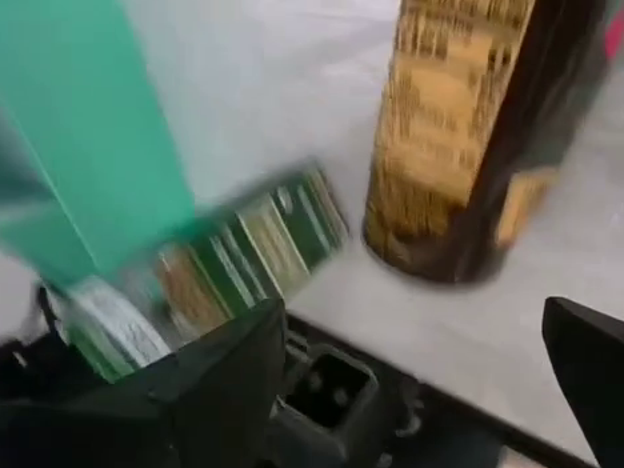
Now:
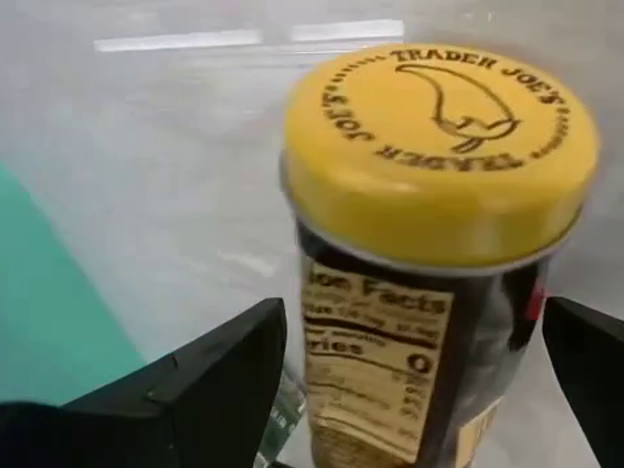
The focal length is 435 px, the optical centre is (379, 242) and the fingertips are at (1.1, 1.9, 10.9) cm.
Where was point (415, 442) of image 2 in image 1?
[472, 174]
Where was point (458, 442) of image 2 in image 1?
[507, 193]
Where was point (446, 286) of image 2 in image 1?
out of view
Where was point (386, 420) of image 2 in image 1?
[448, 147]
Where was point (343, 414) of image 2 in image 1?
[409, 145]
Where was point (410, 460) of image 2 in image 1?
[462, 201]
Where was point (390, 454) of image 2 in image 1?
[444, 195]
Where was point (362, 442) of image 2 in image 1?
[419, 184]
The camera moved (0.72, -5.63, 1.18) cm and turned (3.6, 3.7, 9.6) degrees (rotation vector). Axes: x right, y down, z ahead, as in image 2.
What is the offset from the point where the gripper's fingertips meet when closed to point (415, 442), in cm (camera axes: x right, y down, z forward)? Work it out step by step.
Match in image 1: (472, 174)
Lens distortion: small
Corrected for the turn = (472, 174) rotated by (-3.6, -3.7, -9.6) degrees = (432, 190)
Parallax in y = 190 - 442 = -252 px
Pixels from centre = 190 - 242 = -52 px
Depth = (focal length × move down - pixels from centre × move ahead) / parallax = (435 × (-5.63) - (-52) × 1.18) / (-252) = (-2449.05 - (-61.36)) / (-252) = -2387.69 / (-252) = 9.5 cm
Right of the camera = (x - centre x) × depth / focal length = (415 - 379) × 9.5 / 435 = 0.8 cm
Down from the camera = (y - centre y) × depth / focal length = (442 - 242) × 9.5 / 435 = 4.4 cm
Offset = (right, down, depth) - fingertips = (0.8, 4.4, 9.5) - (1.1, 1.9, 10.9) = (-0.3, 2.5, -1.4) cm
Between the fingers? no
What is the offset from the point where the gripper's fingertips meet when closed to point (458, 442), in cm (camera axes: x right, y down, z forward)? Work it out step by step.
Match in image 1: (507, 193)
Lens distortion: small
Corrected for the turn = (507, 193) rotated by (-3.6, -3.7, -9.6) degrees = (469, 203)
Parallax in y = 203 - 442 = -239 px
Pixels from centre = 203 - 242 = -39 px
Depth = (focal length × move down - pixels from centre × move ahead) / parallax = (435 × (-5.63) - (-39) × 1.18) / (-239) = (-2449.05 - (-46.02)) / (-239) = -2403.03 / (-239) = 10.1 cm
Right of the camera = (x - centre x) × depth / focal length = (458 - 379) × 10.1 / 435 = 1.8 cm
Down from the camera = (y - centre y) × depth / focal length = (442 - 242) × 10.1 / 435 = 4.6 cm
Offset = (right, down, depth) - fingertips = (1.8, 4.6, 10.1) - (1.1, 1.9, 10.9) = (0.7, 2.7, -0.8) cm
Between the fingers? no
